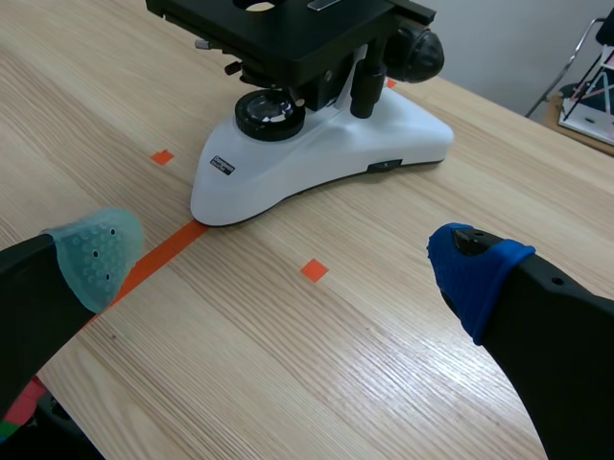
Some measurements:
**Question:** How far is the point at 291,116 from me, looking through this camera? (Unit: centimetres)
**Answer:** About 34.0 cm.

**Question:** What's the depth of the microscope near 307,115 in this frame? (Unit: centimetres)
**Answer:** Roughly 35.9 cm from the viewpoint.

**Question:** From where this photo was taken, how far away is the point at 402,31? (Unit: centimetres)
**Answer:** It's 32.5 cm away.

**Question:** Could you tell me how far apart the point at 402,31 and the microscope near 307,115 really are? (Unit: centimetres)
**Answer:** Roughly 11.1 cm.

